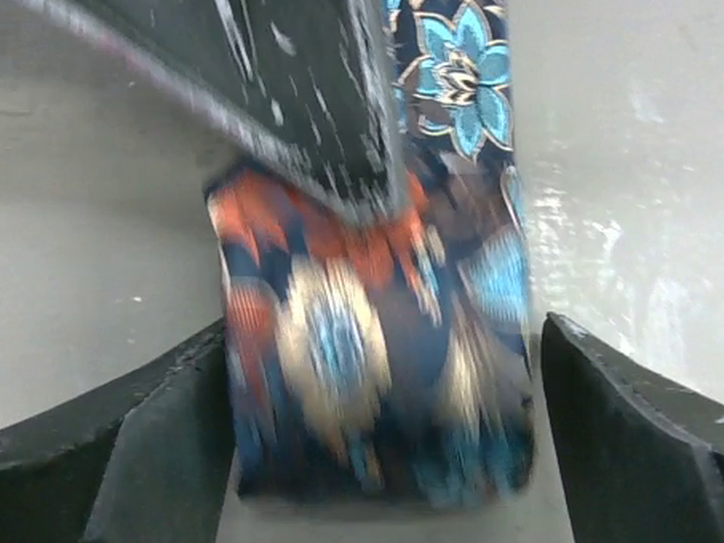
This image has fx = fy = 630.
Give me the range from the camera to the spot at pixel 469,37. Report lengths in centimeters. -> Roughly 15.3 cm.
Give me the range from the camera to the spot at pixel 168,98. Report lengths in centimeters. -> Roughly 16.4 cm.
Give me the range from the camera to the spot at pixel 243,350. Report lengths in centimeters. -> Roughly 11.7 cm.
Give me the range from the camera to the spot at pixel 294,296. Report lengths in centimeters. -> Roughly 11.8 cm.
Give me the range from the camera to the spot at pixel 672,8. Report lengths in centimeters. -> Roughly 16.5 cm.
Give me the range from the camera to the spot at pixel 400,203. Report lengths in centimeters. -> Roughly 11.6 cm.
